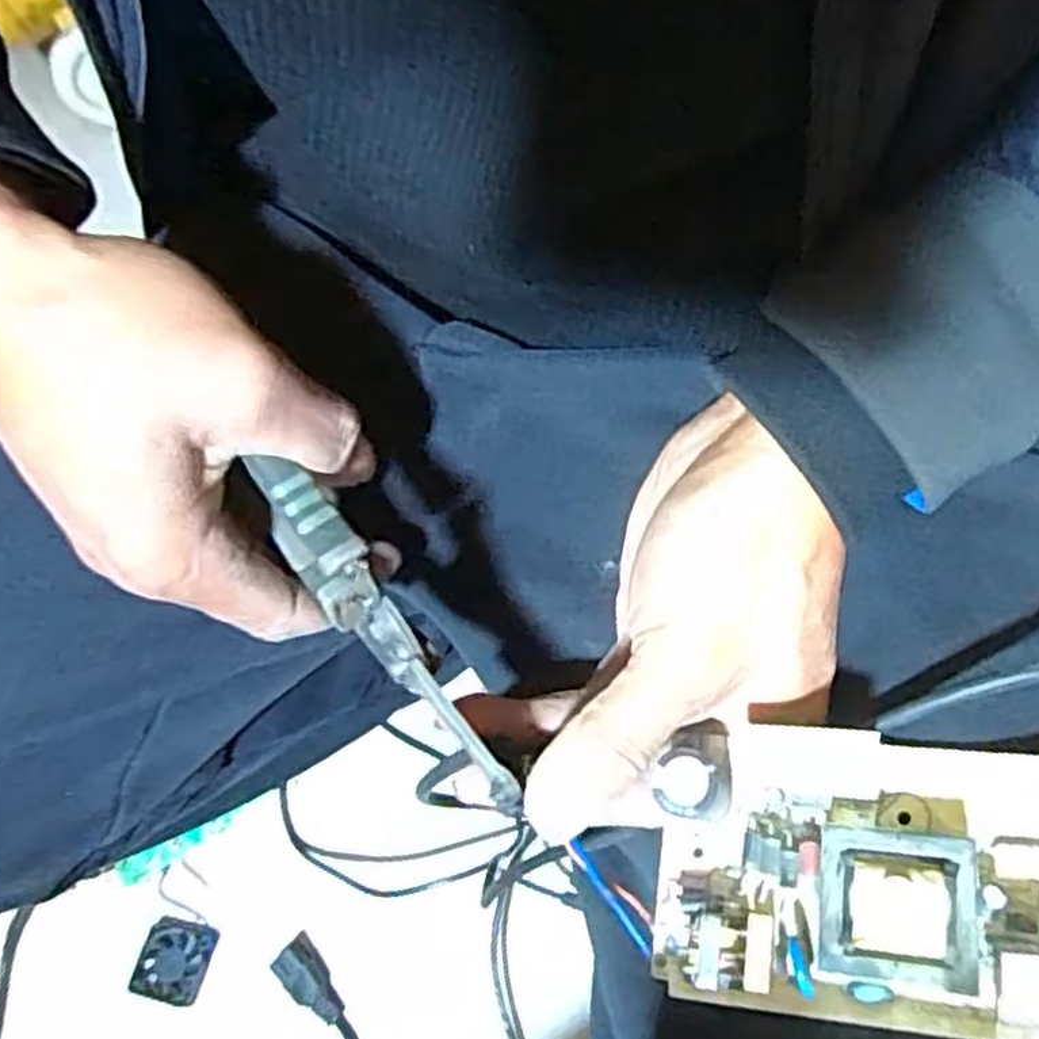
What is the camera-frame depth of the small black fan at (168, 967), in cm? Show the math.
Opposite edges: (189, 920), (158, 1003)
Physical span parallel to the image plane ≈ 6.6 cm
Apparent span = √((189 - 158)² + (1003 - 920)²) = 89 px
Focal length ≈ 930 px
Depth = focal length · physical span / apparent span = 930 · 6.6 / 89 = 69.0 cm
